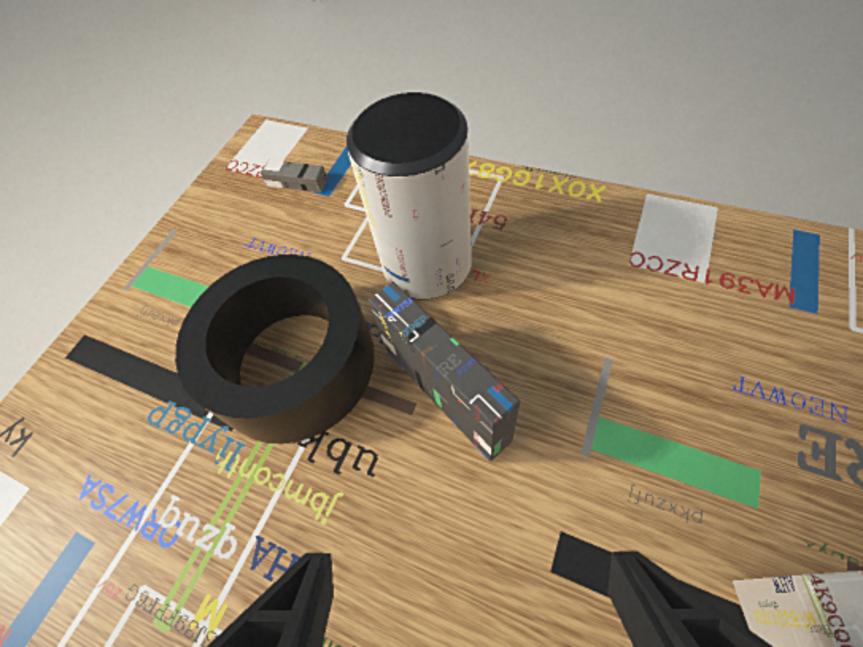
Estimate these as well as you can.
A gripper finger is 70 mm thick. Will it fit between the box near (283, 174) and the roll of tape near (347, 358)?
yes
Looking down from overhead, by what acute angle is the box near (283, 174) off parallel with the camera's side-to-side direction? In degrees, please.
15
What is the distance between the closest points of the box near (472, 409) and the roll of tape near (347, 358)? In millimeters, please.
9
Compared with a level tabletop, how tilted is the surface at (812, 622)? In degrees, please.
90
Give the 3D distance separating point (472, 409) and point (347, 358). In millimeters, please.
80
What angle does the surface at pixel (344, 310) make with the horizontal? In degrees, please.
0
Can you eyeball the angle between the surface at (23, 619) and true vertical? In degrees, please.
90
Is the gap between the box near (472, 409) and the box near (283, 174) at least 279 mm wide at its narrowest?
no
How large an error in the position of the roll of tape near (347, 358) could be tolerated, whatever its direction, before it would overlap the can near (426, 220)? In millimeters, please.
30
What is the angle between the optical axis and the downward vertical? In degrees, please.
31
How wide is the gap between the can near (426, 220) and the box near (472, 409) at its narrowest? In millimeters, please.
29
